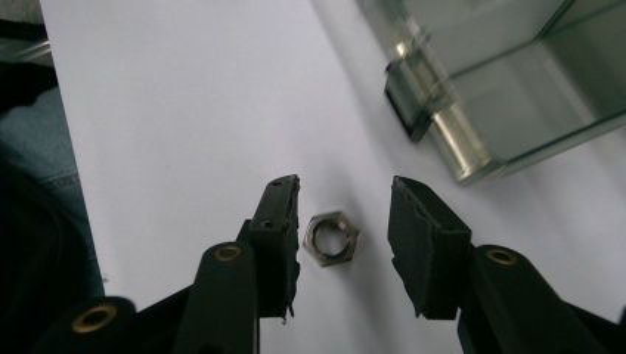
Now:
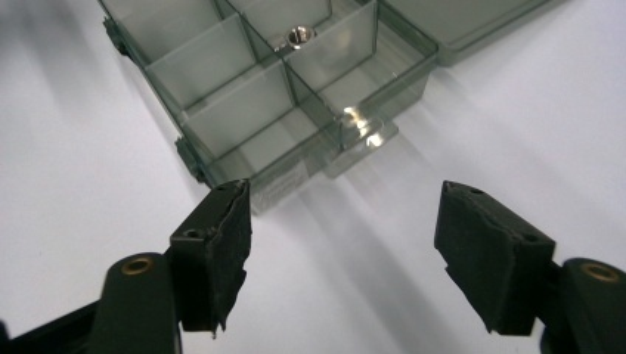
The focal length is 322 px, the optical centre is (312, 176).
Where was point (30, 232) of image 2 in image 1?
[144, 133]
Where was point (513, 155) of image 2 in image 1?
out of view
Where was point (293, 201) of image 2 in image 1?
[512, 182]
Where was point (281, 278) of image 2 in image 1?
hidden
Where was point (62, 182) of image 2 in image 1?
[186, 77]
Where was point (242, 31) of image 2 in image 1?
out of view
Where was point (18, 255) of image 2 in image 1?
[129, 160]
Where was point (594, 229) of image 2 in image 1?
out of view
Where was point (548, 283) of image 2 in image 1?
on the gripper
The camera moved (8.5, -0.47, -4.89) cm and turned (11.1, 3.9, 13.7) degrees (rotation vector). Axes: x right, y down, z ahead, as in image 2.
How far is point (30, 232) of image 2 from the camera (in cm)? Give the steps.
Match in image 1: (144, 133)
Lens distortion: small
Without the rotation = (144, 133) rotated by (-11.1, -3.9, -13.7) degrees = (116, 240)
Disparity in x = 116 - 30 = 86 px
Pixels from centre = 116 - 312 = -196 px
Depth = (focal length · move right - pixels from centre · move ahead) / disparity = (322 · 8.5 - (-196) · (-4.89)) / 86 = (2737 - 958.44) / 86 = 1778.56 / 86 = 20.7 cm
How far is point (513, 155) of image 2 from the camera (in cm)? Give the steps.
Match in image 1: out of view, so can't triangulate
Depth by eye ≈ 17.4 cm
